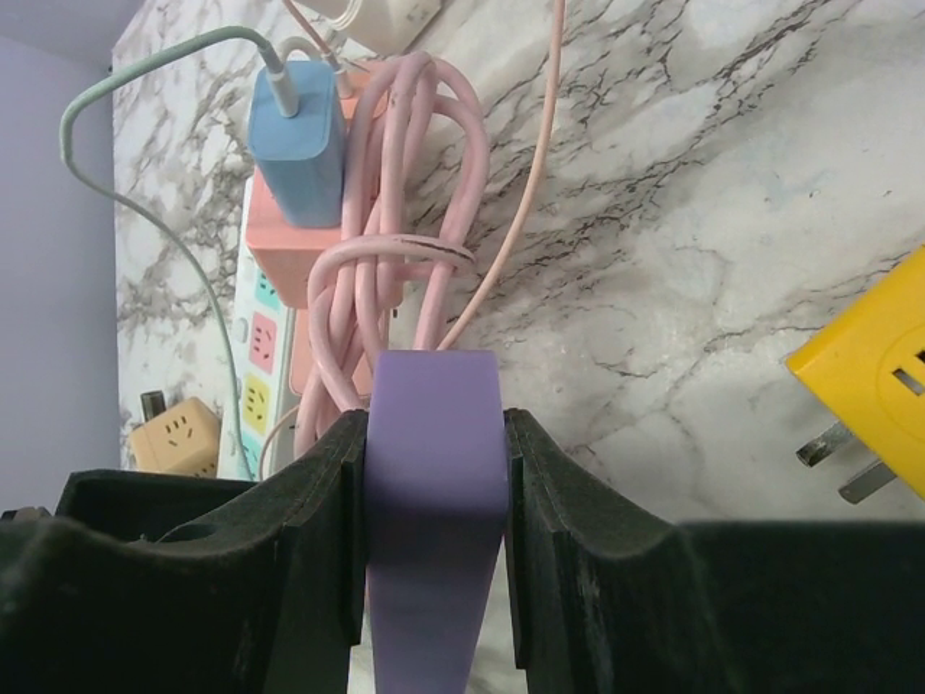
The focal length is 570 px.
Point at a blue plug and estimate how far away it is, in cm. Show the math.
Pixel: (297, 151)
Endpoints: (296, 61), (296, 224)
Span in the image = 224 - 61 = 163 px
Physical span ~ 5.7 cm
Depth = focal length * physical span / span in the image = 570 * 5.7 / 163 = 19.9 cm
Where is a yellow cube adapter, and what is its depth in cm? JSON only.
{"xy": [862, 365], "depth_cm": 14.2}
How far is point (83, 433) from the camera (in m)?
0.683
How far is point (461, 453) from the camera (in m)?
0.121
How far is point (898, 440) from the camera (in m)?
0.137
